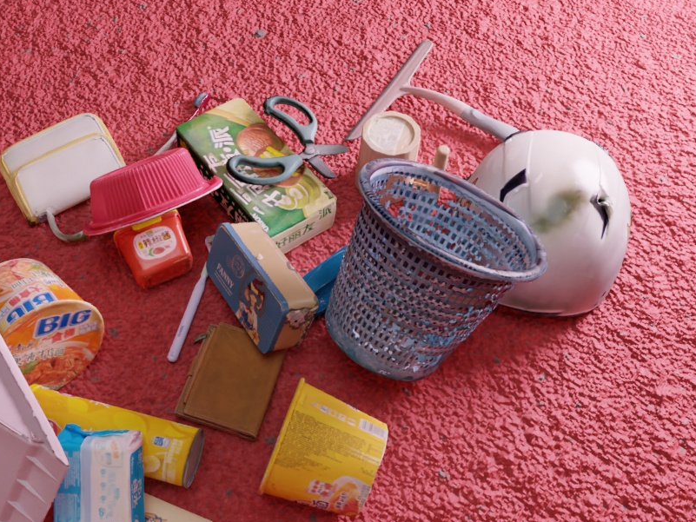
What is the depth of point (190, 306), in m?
1.032
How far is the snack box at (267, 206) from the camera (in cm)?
111.5
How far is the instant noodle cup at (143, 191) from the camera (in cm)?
103.8
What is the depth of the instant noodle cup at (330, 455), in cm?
87.7
